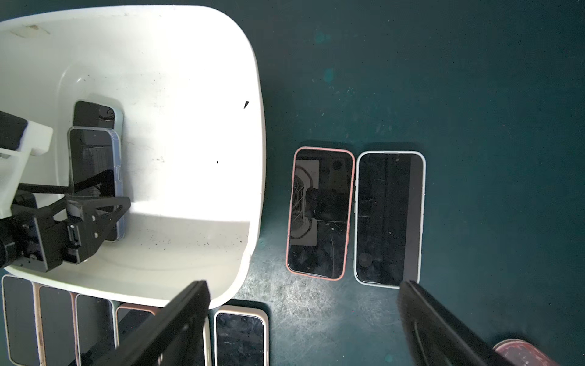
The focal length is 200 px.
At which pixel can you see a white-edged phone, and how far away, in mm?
(389, 218), 248 mm

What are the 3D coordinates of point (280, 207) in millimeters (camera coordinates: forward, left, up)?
(269, 23, -35)

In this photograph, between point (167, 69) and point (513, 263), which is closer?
point (513, 263)

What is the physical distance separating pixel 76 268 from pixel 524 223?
0.533 m

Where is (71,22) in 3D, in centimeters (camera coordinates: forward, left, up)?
(25.0, 27.7, 17.7)

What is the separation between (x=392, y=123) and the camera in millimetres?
244

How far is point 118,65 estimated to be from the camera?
0.300 m

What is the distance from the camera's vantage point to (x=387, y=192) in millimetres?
247

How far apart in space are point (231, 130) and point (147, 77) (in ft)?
0.484

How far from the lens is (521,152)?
0.742 ft

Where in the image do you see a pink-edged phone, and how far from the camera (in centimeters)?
(319,212), 25.8 centimeters

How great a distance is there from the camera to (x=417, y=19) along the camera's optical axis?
237 mm

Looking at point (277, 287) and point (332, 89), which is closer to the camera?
point (332, 89)

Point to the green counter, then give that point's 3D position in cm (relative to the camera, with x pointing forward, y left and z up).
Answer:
[474,95], at (23.1, -19.9, 8.7)

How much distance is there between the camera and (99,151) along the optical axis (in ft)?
0.896

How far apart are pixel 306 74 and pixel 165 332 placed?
0.840 ft

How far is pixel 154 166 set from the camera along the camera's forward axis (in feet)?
0.979

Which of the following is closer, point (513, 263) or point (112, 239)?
point (513, 263)

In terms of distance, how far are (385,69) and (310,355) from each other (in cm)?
35.4

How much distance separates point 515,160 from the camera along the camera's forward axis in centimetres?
22.7
